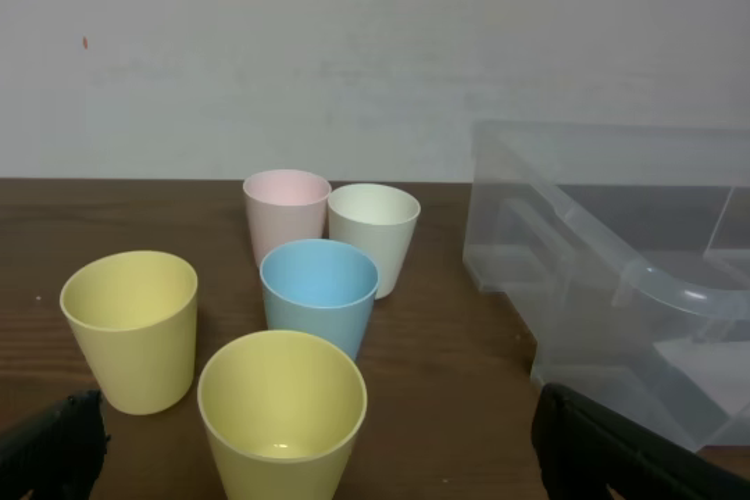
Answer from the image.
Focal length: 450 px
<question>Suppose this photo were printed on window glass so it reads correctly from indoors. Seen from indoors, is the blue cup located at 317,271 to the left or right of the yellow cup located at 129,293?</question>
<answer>right</answer>
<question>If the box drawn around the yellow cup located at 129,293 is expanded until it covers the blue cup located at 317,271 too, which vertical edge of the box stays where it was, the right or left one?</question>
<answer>left</answer>
